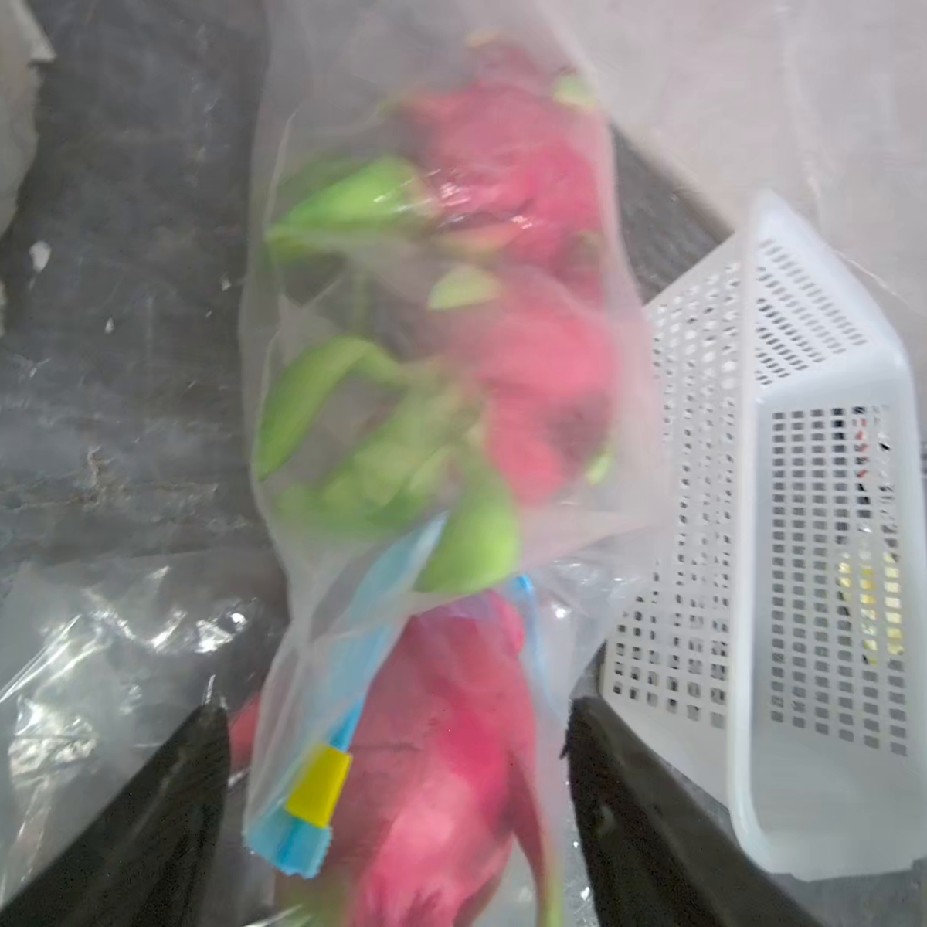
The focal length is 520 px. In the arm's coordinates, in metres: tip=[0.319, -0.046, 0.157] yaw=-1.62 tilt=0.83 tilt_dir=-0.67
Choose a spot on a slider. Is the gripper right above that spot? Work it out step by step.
Slider: at (317, 782)
Where the gripper would land: (400, 736)
Gap right in the image ≈ -0.005 m
Gap up in the image ≈ -0.013 m
Image right, in the arm's axes = (cos(yaw), sin(yaw)) = (cos(-1.62), sin(-1.62)) = (-0.049, -0.999)
Image up, in the arm's axes = (-sin(yaw), cos(yaw)) = (0.999, -0.049)
Move = gap right · image right + gap up · image up = -0.005 · (-0.049, -0.999) + (-0.013) · (0.999, -0.049) = (-0.013, 0.006) m
Target = tip + move = (0.319, -0.046) + (-0.013, 0.006) = (0.306, -0.040) m
Length of the move = √((-0.013)² + 0.006²) = 0.014 m
Lined up (within 0.02 m)? 0.014 < 0.02, so yes
